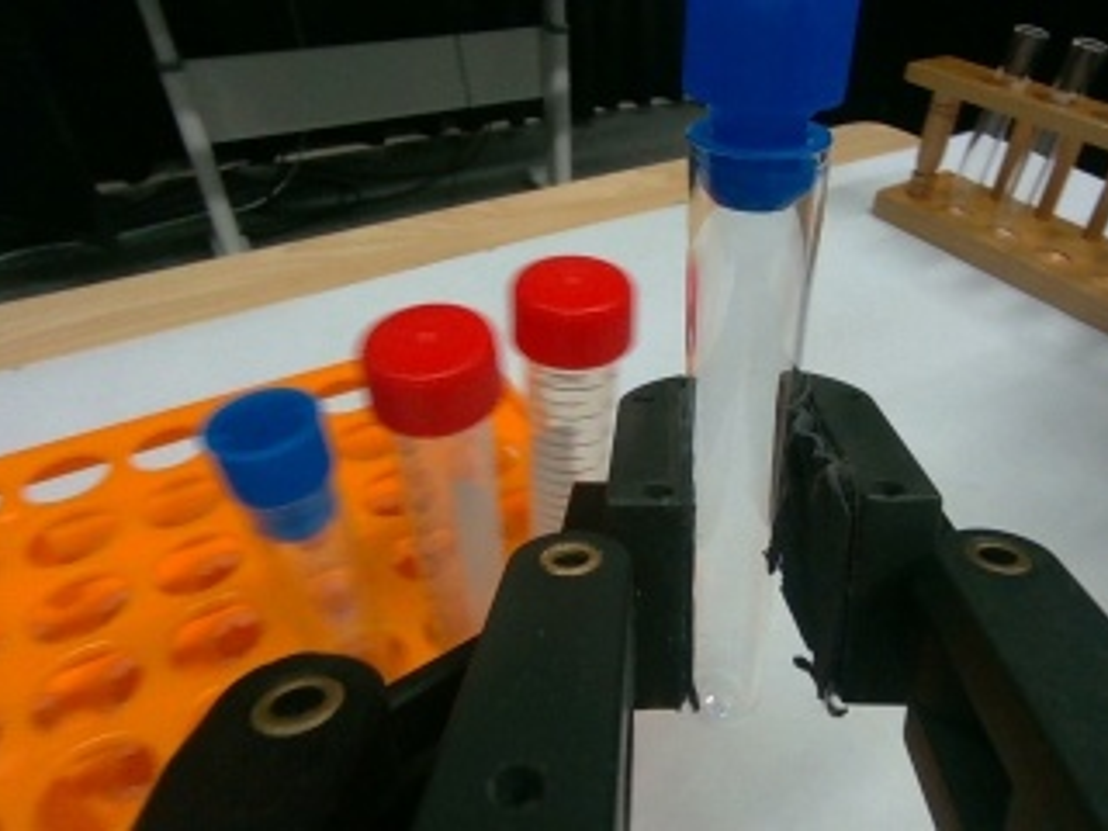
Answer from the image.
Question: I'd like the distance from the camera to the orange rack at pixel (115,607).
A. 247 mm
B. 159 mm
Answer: B

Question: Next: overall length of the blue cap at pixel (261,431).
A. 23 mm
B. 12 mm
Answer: A

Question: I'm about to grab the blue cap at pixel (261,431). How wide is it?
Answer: 14 mm

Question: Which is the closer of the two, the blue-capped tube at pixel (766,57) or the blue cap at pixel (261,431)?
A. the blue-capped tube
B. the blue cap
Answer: A

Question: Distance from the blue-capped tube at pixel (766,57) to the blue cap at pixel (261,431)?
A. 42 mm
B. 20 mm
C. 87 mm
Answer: C

